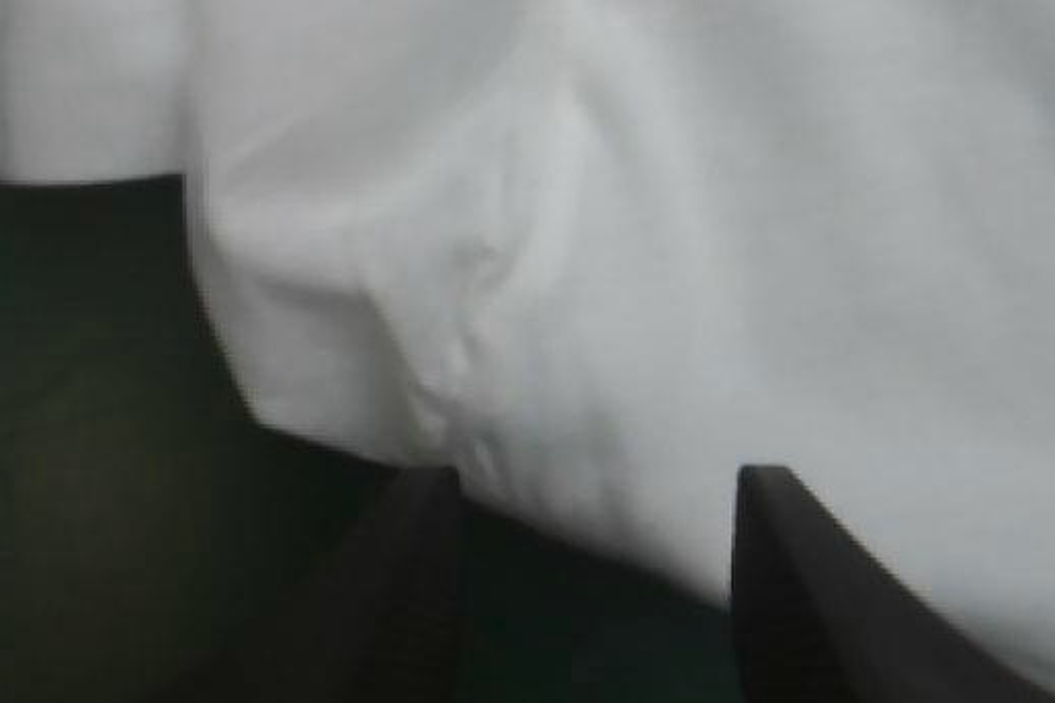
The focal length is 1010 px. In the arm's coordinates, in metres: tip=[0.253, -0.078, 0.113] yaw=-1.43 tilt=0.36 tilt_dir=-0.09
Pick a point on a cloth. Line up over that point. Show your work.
Cloth: pixel (625, 162)
Spot straight below the gripper: (590, 483)
Error right in the image ≈ 0.007 m
Error up in the image ≈ 0.048 m
Image right, in the arm's axes = (cos(yaw), sin(yaw)) = (cos(-1.43), sin(-1.43)) = (0.140, -0.990)
Image up, in the arm's axes = (-sin(yaw), cos(yaw)) = (0.990, 0.140)
Move = error right × image right + error up × image up = 0.007 × (0.140, -0.990) + 0.048 × (0.990, 0.140) = (0.049, 0.000) m
Target = tip + move = (0.253, -0.078) + (0.049, 0.000) = (0.302, -0.078) m
Length of the move = √(0.049² + 0.000²) = 0.049 m
Lined up before the move (within 0.02 m)? 0.049 ≥ 0.02, so no
